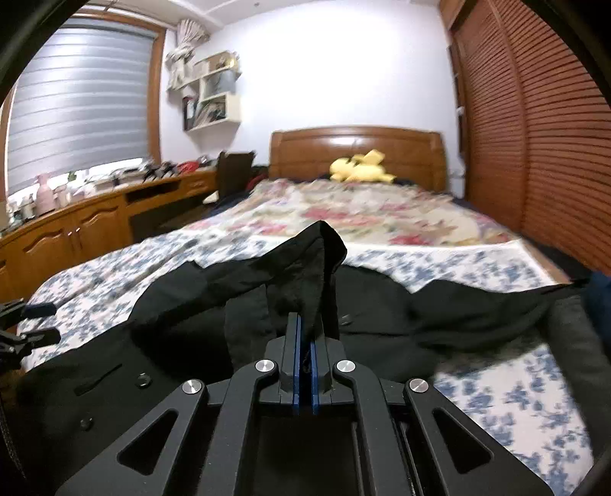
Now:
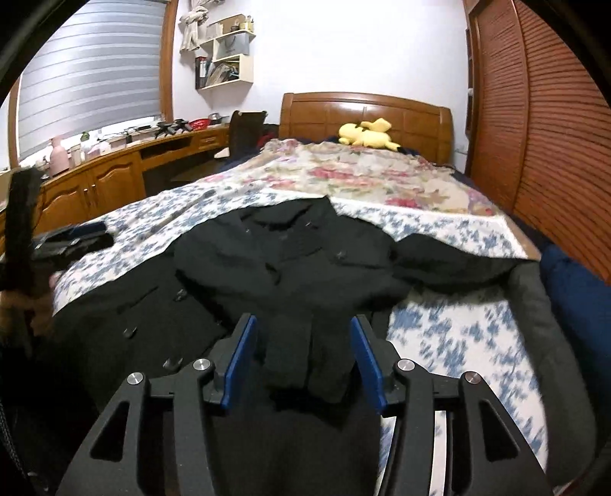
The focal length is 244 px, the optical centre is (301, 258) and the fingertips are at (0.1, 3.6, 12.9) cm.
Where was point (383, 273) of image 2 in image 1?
[404, 343]
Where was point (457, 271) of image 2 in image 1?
[489, 322]
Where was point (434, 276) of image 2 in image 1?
[466, 337]
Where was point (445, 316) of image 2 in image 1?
[483, 384]
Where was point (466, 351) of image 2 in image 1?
[513, 425]
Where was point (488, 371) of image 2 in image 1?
[539, 440]
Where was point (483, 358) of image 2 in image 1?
[532, 427]
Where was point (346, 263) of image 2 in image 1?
[353, 331]
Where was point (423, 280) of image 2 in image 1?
[453, 345]
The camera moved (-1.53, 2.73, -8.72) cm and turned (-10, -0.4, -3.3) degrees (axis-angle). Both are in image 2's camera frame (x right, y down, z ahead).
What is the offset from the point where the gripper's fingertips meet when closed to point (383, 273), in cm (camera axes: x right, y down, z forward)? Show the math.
Same point in image 1: (404, 343)
Lens distortion: too large to triangulate
Depth ≈ 31.4 cm
Right of the camera ≈ 11.1 cm
Down from the camera ≈ 2.0 cm
Offset = (right, down, depth) − fingertips = (11.1, 2.0, 31.4) − (0.1, 3.6, 12.9) = (11.0, -1.6, 18.5) cm
Would the fingertips close on that exact spot? no
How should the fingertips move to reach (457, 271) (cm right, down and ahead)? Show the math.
Same point in image 1: (489, 322)
Lens distortion: too large to triangulate
Depth ≈ 28.8 cm
Right of the camera ≈ 21.7 cm
Down from the camera ≈ 1.8 cm
Offset = (right, down, depth) − fingertips = (21.7, 1.8, 28.8) − (0.1, 3.6, 12.9) = (21.6, -1.8, 15.9) cm
Would the fingertips close on that exact spot? no
